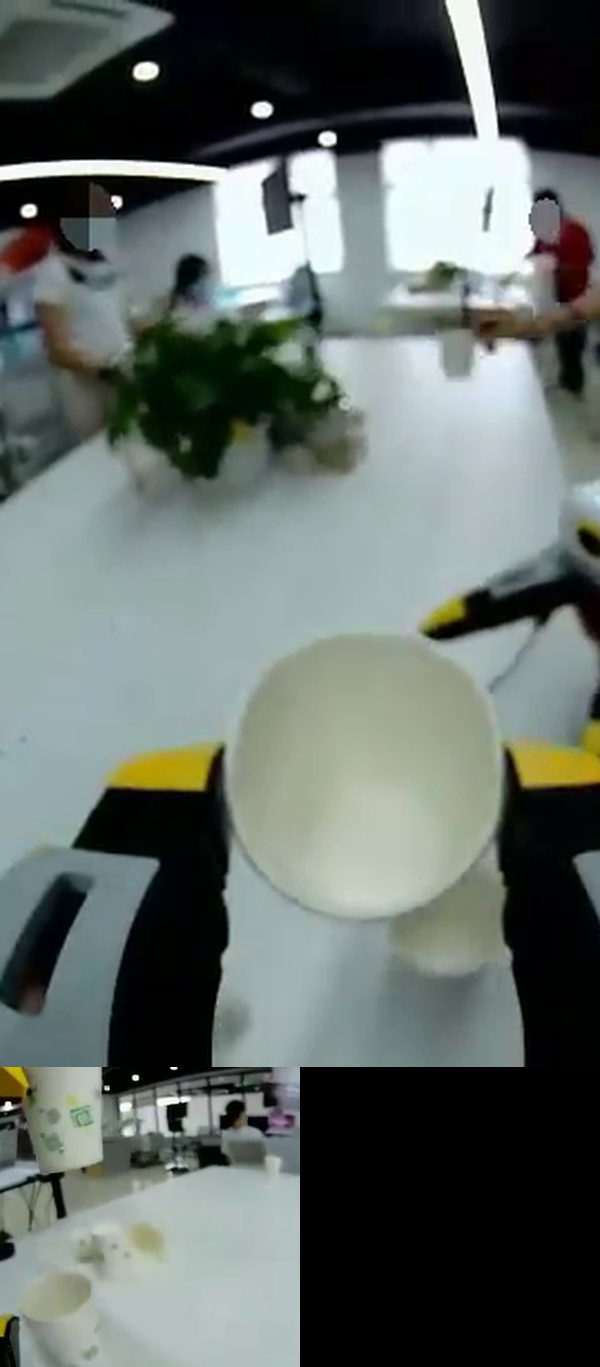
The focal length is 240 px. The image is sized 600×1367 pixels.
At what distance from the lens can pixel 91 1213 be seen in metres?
0.712

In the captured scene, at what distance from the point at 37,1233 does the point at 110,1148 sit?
520.5 cm

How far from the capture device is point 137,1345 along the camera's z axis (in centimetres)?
25.1

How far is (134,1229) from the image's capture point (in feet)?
1.397

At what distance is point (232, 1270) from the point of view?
0.373 m

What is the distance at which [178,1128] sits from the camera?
485.2 cm

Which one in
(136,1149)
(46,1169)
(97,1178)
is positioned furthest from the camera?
(136,1149)

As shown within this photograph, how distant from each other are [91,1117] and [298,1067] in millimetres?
5482

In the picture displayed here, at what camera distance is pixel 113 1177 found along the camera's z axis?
5357mm

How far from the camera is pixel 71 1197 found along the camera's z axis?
13.386 feet

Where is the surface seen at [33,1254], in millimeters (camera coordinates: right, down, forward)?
(-254, 82, 485)

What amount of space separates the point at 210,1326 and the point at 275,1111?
123.60 inches

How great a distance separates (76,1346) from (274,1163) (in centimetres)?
95.7

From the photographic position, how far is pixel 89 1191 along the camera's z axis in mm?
4416

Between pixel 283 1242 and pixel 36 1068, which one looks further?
pixel 283 1242

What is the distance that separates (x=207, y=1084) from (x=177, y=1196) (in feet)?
20.126

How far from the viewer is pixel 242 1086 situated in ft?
16.943

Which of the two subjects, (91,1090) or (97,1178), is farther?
(97,1178)

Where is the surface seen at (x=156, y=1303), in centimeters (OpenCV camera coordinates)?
(0.8, 11.8, 32.2)

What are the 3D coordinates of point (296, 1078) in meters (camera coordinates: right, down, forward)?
(2.955, -2.840, 3.745)

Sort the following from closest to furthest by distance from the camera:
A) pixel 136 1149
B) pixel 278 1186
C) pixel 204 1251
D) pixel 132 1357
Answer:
pixel 132 1357 → pixel 204 1251 → pixel 278 1186 → pixel 136 1149

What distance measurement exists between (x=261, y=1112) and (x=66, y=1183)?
4.832 m

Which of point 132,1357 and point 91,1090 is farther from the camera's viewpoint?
point 132,1357
